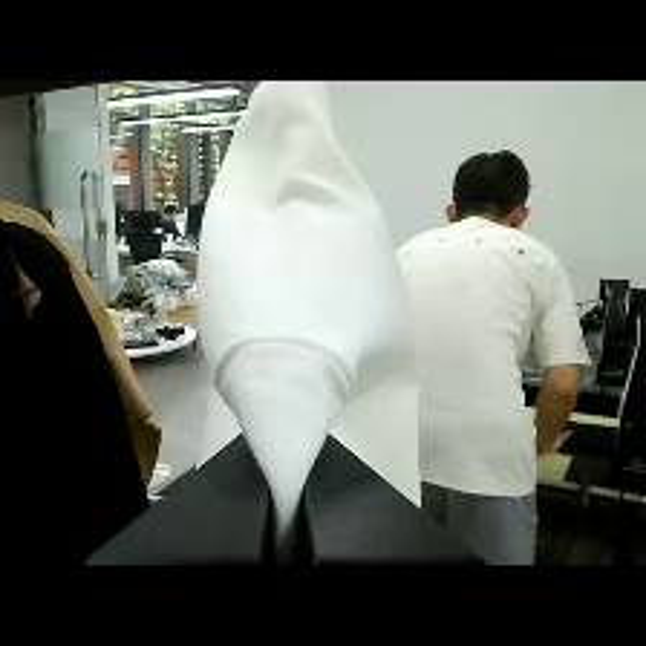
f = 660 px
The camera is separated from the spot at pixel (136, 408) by 1.1 meters.
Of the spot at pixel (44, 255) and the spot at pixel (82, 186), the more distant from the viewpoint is the spot at pixel (82, 186).
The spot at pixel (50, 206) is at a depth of 4.7 meters.
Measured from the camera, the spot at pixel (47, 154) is 4.7 meters away.
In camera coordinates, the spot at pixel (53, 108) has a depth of 4.6 meters.
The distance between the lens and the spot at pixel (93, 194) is 4.8 meters.
